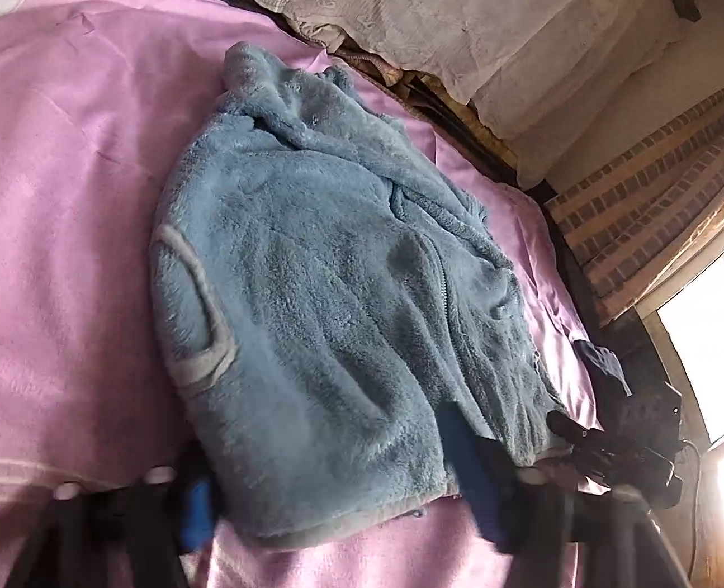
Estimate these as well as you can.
Q: closer to camera: the blue fleece jacket at x=322, y=291 or pixel x=634, y=250?
A: the blue fleece jacket at x=322, y=291
Q: Need the camera-distance difference: pixel x=361, y=245 minus pixel x=280, y=561.
A: 11.5 centimeters
Q: Estimate the camera's range to pixel x=496, y=164.
A: 87.6 centimeters
Q: What's the depth of pixel x=411, y=150 in this frame?
A: 33.3 centimeters
Q: Compute the depth of pixel x=207, y=74 in camera coordinates.
A: 23.5 centimeters
Q: Find the depth of pixel x=151, y=483.
A: 6.6 centimeters
